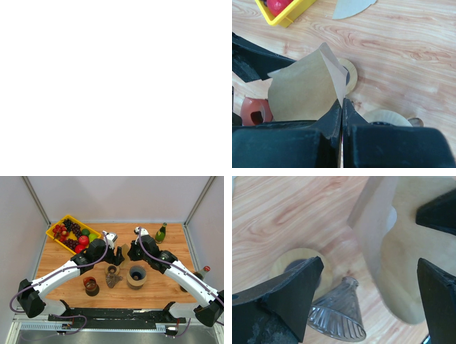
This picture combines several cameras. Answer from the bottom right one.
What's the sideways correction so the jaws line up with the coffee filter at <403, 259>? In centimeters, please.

About 2.8 cm right, I think.

